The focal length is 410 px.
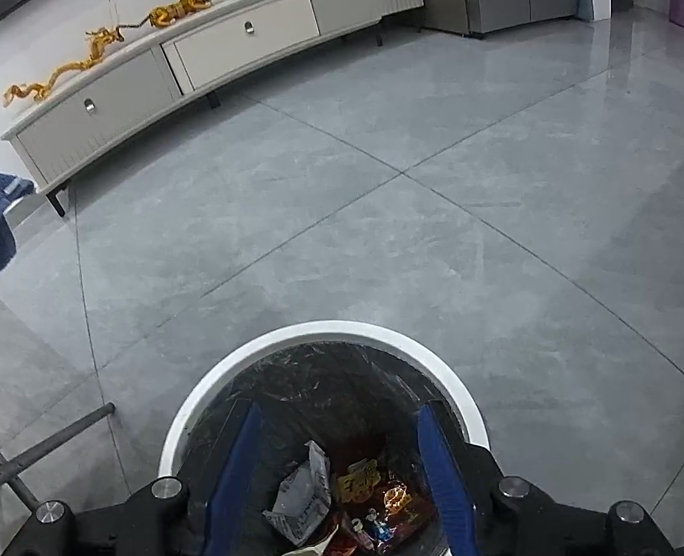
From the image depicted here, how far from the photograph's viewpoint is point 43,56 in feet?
3.534

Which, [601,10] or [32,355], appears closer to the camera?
[32,355]

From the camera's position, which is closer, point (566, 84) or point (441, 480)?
point (441, 480)

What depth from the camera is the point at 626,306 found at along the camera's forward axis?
22.38 inches

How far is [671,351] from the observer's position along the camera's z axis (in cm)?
49.2

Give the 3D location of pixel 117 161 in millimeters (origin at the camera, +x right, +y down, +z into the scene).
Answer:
(-908, -487, 1432)

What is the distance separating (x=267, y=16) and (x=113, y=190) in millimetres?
856

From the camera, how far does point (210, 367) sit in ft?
2.183

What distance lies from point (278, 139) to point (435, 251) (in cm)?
67.5

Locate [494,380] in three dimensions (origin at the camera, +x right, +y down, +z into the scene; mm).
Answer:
(220, 145, 546)

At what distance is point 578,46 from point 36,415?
2320mm

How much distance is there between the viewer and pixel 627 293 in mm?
582

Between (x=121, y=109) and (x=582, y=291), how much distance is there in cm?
145.8

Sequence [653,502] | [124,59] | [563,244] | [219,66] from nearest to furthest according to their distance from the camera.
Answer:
[653,502] → [563,244] → [124,59] → [219,66]

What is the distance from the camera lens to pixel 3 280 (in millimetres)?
1092

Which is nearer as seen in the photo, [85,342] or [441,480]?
[441,480]

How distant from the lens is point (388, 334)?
1.060ft

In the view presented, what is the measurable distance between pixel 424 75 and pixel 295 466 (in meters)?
1.340

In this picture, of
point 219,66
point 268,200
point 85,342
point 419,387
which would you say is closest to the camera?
point 419,387

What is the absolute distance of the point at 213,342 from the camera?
701 mm

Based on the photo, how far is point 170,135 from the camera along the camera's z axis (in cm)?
143.8

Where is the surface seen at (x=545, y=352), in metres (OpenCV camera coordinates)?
(0.308, 0.108, 0.554)

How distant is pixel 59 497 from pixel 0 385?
45.1 centimetres
